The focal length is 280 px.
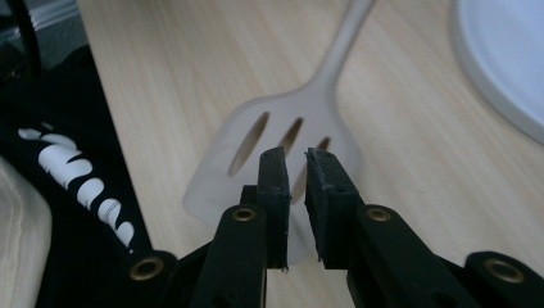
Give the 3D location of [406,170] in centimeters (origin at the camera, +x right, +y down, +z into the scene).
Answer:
(8.3, 0.9, 17.1)

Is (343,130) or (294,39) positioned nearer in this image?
(343,130)

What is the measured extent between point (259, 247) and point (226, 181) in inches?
3.51

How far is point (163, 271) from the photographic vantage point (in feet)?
0.18

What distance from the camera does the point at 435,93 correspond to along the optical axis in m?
0.18

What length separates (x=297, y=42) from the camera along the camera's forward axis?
0.672 feet

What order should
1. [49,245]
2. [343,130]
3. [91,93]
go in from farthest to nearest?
[91,93] > [49,245] > [343,130]

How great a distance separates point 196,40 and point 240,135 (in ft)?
0.34

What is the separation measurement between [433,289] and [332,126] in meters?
0.12

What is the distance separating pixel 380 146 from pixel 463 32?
0.319 ft

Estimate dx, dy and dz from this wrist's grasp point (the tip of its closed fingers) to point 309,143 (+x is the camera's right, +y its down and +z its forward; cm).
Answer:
(1.3, -1.5, 4.3)

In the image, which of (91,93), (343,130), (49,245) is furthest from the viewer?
(91,93)

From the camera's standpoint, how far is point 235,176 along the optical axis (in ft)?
0.48

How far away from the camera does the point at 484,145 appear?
0.565 feet

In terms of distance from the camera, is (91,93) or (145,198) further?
(91,93)

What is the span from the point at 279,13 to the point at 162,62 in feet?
0.32

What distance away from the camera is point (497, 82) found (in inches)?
6.77

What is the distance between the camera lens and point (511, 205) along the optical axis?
16.1 cm

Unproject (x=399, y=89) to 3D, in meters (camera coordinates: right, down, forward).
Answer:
(0.087, -0.044, 0.188)

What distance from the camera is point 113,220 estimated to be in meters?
0.19

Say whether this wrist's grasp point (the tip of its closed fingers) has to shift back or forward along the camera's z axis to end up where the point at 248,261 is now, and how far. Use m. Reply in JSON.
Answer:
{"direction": "back", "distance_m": 0.056}

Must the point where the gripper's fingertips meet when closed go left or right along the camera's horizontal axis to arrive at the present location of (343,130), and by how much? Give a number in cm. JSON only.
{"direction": "right", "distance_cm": 3.3}

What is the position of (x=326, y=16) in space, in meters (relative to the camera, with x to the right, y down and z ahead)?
(0.042, -0.105, 0.210)

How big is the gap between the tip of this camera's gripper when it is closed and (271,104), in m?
0.07

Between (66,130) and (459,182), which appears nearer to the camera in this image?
(459,182)

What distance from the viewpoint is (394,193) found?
0.550ft

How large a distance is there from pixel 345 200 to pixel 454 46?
183mm
